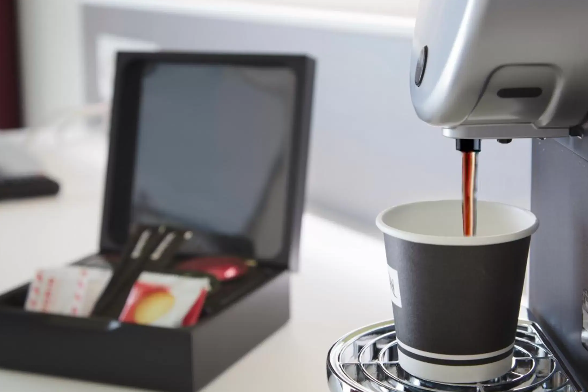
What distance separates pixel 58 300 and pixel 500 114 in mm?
442

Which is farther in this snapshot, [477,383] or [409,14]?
[409,14]

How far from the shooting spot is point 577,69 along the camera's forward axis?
1.29ft

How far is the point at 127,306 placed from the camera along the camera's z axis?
0.69 metres

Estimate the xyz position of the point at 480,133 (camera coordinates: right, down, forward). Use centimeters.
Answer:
(9, -3, 43)

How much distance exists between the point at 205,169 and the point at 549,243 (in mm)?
491

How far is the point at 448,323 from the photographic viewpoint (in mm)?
436

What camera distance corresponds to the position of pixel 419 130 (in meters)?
1.01

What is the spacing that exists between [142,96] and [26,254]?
230mm

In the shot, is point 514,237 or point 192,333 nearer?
point 514,237

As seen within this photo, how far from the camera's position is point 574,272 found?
0.47 metres

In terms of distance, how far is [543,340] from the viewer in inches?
19.8

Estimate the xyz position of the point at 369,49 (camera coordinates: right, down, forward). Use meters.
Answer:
(0.09, -0.18, 1.06)

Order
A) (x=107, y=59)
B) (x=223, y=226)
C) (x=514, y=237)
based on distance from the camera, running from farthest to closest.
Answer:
1. (x=107, y=59)
2. (x=223, y=226)
3. (x=514, y=237)

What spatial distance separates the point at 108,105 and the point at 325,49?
545 mm

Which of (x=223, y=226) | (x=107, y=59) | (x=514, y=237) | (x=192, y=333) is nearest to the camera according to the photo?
(x=514, y=237)

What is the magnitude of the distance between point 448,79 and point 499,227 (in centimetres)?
13

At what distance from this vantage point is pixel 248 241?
2.92 ft

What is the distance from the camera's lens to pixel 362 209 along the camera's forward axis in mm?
1131

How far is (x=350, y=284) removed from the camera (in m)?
0.89

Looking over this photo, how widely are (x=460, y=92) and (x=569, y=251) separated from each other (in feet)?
0.46

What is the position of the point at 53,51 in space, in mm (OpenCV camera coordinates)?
(-554, -333, 1945)
